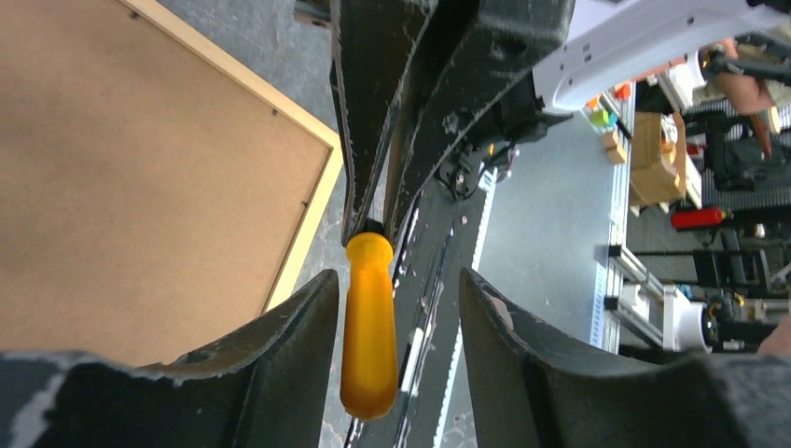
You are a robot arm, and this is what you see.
the orange handle @ (369,327) breadth (centimetres):
1.5
the orange handle @ (369,327) depth (from camera) (centimetres):
12.1
